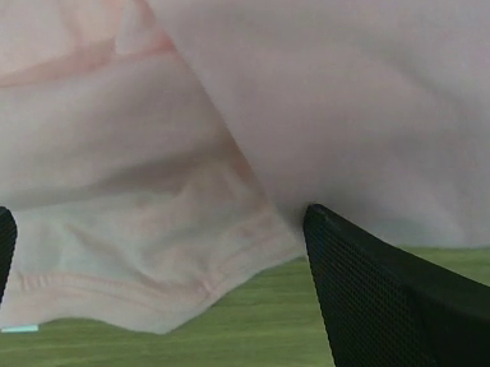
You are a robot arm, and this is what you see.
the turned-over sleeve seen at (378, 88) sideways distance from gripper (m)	right by 0.07
